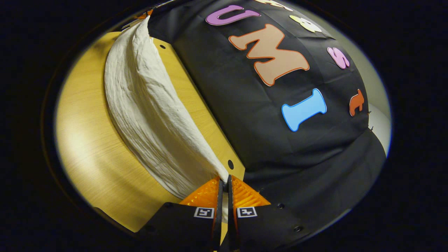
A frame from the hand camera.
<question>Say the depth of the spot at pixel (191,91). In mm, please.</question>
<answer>About 493 mm.</answer>
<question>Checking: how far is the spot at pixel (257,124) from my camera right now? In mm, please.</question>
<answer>About 515 mm.</answer>
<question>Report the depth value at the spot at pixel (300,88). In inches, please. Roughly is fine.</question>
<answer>About 16 in.</answer>
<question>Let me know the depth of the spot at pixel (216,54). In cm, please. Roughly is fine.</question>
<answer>About 41 cm.</answer>
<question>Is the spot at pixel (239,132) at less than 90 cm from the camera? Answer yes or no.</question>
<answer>Yes.</answer>
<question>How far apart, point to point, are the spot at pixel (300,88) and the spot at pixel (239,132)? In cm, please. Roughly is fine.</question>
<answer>About 40 cm.</answer>
